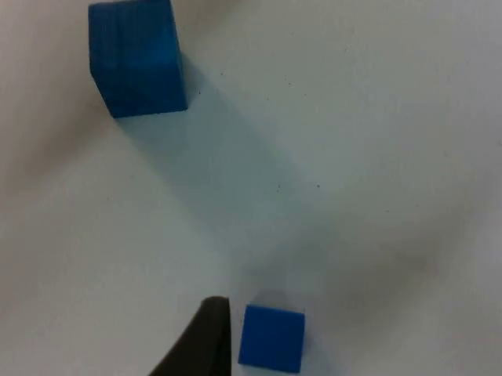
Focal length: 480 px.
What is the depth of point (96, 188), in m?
0.30
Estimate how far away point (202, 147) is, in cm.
30.9
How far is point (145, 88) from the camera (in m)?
0.29
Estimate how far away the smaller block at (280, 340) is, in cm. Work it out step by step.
Real size ≈ 2.9 cm
Edge pixels: (243, 334), (302, 344)
Size in the image = √((302 − 243)² + (344 − 334)²) = 60 px
Distance from the camera = focal length × real size / size in the image = 480 × 2.9 / 60 = 23.2 cm
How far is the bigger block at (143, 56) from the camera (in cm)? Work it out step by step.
Real size ≈ 5.3 cm
Edge pixels: (89, 62), (180, 52)
Size in the image = √((180 − 89)² + (62 − 52)²) = 92 px
Distance from the camera = focal length × real size / size in the image = 480 × 5.3 / 92 = 27.7 cm
